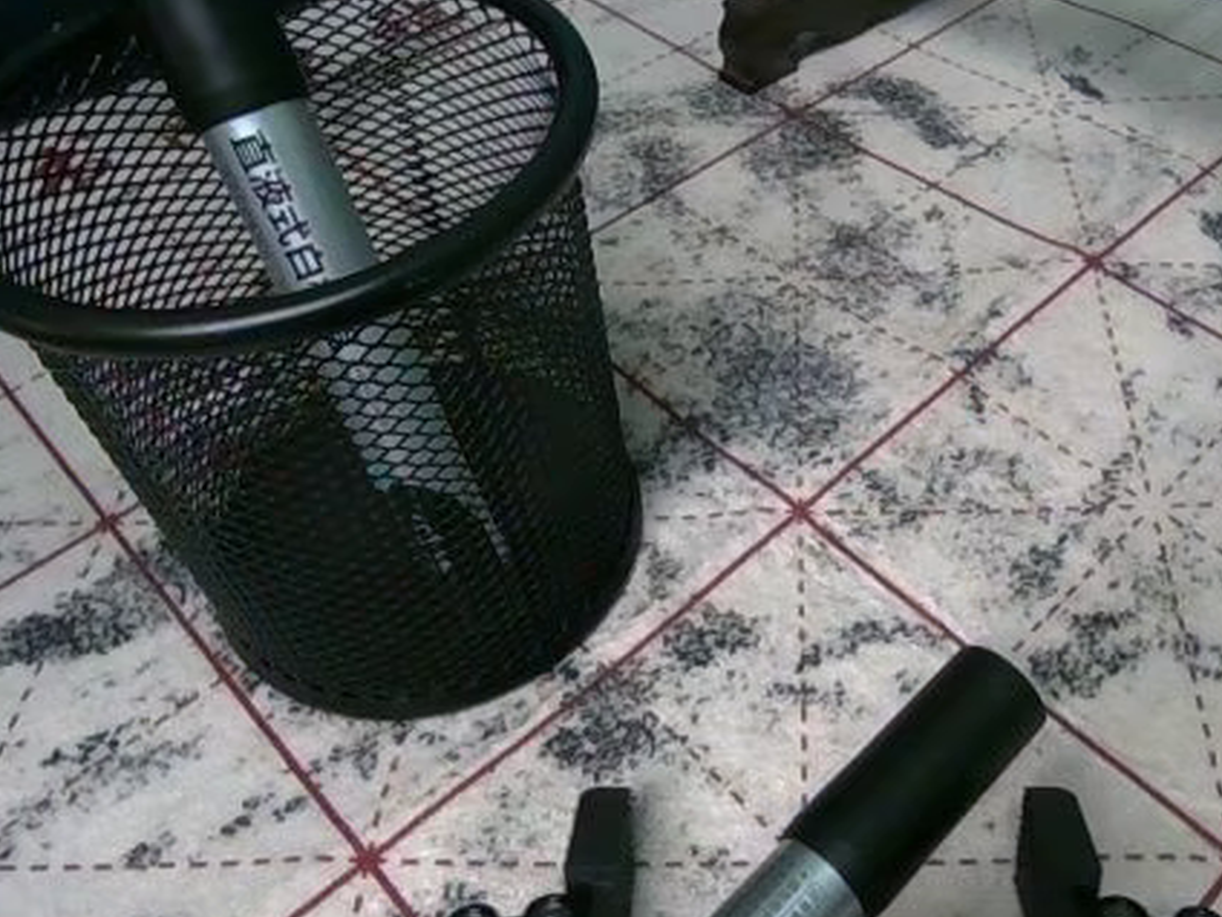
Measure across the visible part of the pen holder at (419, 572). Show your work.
Physical size ≈ 7.4 cm
Opposite edges: (49, 371), (599, 313)
Size in the image = √((599 - 49)² + (371 - 313)²) = 553 px
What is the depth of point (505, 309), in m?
0.150
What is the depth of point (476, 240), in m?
0.136
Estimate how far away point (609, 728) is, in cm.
20.0
